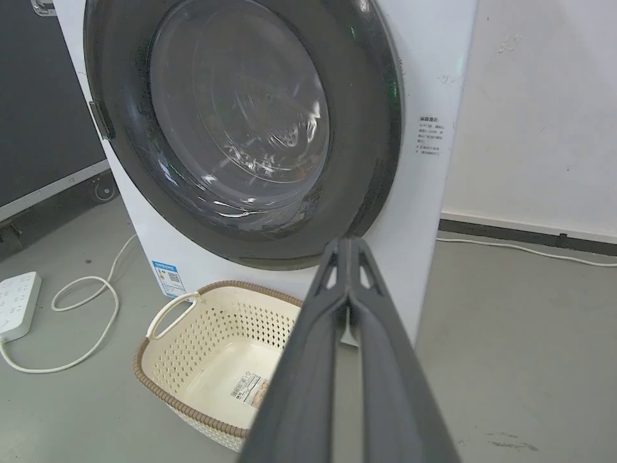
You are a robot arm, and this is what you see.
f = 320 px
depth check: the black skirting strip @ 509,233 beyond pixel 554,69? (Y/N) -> Y
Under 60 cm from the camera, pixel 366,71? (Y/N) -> Y
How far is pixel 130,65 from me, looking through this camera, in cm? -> Its depth is about 48.5 cm.
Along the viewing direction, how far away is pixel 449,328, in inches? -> It's roughly 27.6 in from the lens.
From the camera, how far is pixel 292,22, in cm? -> Depth: 35.4 cm.
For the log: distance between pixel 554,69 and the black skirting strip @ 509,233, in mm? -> About 468 mm, straight-line.
